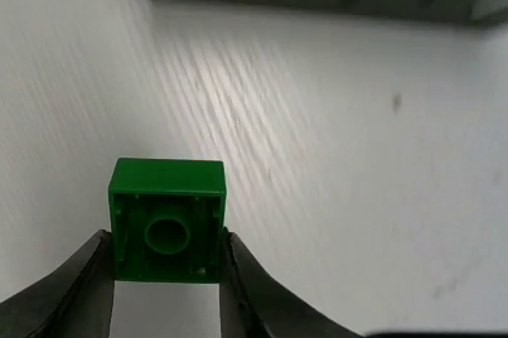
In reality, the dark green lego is 0.032 m wide.
